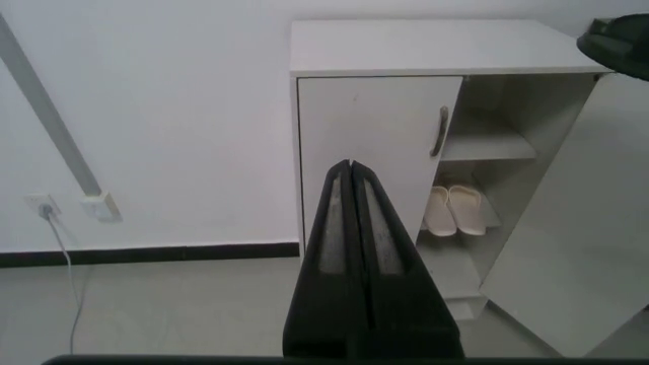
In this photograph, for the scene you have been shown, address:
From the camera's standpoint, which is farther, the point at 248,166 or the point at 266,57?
the point at 248,166

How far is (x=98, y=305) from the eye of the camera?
954 millimetres

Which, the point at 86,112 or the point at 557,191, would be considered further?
the point at 86,112

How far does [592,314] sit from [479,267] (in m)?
0.264

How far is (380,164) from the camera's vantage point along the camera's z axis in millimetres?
535

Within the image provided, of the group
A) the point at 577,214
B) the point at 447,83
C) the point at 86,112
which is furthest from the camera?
the point at 86,112

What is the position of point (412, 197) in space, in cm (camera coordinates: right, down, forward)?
(15.6, 2.0, 59.4)

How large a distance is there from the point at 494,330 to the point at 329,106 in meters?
0.846

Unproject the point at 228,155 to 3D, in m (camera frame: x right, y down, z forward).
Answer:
(-0.235, -0.074, 0.824)

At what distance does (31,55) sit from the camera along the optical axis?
0.644 metres

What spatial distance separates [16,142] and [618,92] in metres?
1.163

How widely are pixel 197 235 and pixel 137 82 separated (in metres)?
0.479

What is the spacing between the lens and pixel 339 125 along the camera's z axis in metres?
0.476

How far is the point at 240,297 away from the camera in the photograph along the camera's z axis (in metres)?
0.980

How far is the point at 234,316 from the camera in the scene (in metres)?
0.937

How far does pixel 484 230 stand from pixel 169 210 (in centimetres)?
80.5

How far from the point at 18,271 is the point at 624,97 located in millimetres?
1529

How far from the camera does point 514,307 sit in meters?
0.792

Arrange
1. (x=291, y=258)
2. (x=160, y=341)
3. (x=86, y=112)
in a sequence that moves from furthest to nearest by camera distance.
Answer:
(x=291, y=258)
(x=160, y=341)
(x=86, y=112)

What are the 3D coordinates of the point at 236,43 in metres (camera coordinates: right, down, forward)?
(-0.171, -0.280, 0.657)

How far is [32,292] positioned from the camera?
982 millimetres

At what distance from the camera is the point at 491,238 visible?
82.1 cm
